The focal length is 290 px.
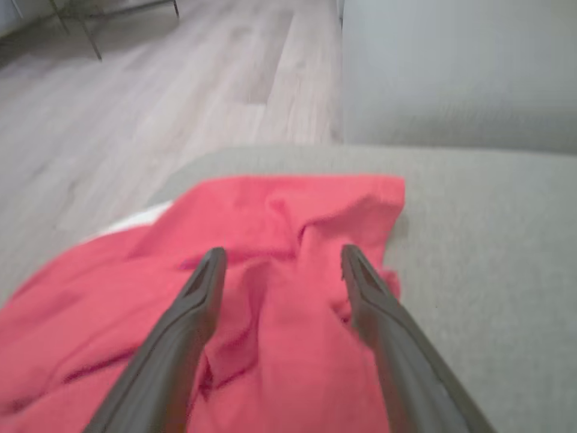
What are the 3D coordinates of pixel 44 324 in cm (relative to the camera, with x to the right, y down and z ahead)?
(-12.2, 5.4, 13.8)

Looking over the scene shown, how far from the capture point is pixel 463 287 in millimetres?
161

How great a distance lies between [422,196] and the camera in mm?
214

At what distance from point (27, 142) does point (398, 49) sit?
124.1cm

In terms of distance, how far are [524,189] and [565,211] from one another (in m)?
0.03

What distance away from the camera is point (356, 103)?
52.1cm

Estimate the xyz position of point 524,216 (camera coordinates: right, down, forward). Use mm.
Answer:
(157, 0, 194)

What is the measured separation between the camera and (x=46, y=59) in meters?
1.58

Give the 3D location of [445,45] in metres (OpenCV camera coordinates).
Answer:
(0.234, -0.255, 0.442)

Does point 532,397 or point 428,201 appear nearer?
point 532,397

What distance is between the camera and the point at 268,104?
1085mm

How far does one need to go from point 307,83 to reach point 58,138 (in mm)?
943

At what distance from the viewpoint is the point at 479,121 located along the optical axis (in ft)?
1.21

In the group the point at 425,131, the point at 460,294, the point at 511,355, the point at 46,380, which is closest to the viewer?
the point at 46,380

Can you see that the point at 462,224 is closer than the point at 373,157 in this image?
Yes

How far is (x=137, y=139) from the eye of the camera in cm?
97.9

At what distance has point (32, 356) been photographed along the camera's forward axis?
122 millimetres

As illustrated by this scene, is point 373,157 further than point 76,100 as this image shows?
No

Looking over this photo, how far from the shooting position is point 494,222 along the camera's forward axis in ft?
0.63

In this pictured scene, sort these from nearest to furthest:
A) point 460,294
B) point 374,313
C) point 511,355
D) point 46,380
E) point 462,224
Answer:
1. point 374,313
2. point 46,380
3. point 511,355
4. point 460,294
5. point 462,224

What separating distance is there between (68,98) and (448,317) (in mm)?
1577

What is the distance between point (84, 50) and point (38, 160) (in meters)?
1.06

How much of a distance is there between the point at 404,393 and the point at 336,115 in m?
1.03
